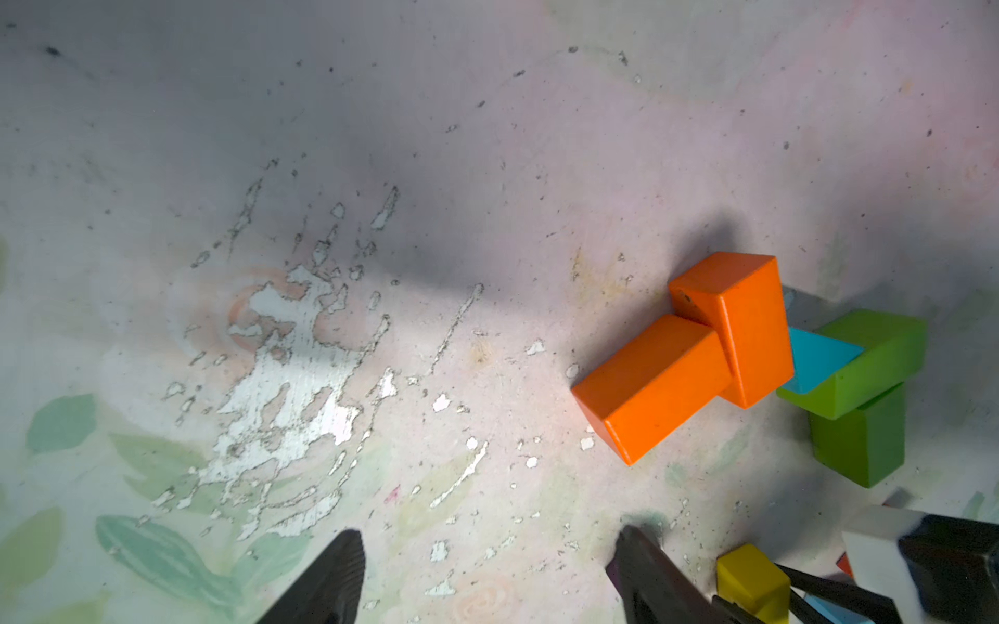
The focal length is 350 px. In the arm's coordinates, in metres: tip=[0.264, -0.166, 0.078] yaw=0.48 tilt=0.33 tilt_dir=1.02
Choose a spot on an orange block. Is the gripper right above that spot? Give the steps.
Orange block: at (667, 373)
Going straight down, the gripper lands at: (451, 404)
Offset right in the image: about 0.085 m
Offset up in the image: about 0.016 m
Image right, in the arm's axes = (cos(yaw), sin(yaw)) = (cos(0.48), sin(0.48)) = (0.887, 0.462)
Image up, in the arm's axes = (-sin(yaw), cos(yaw)) = (-0.462, 0.887)
Move = offset right * image right + offset up * image up = 0.085 * (0.887, 0.462) + 0.016 * (-0.462, 0.887) = (0.068, 0.053) m
Goal = tip + move = (0.264, -0.166) + (0.068, 0.053) = (0.332, -0.113) m
Distance to move = sqrt(0.068^2 + 0.053^2) = 0.086 m
Lined up (within 0.02 m)? 0.086 >= 0.02, so no
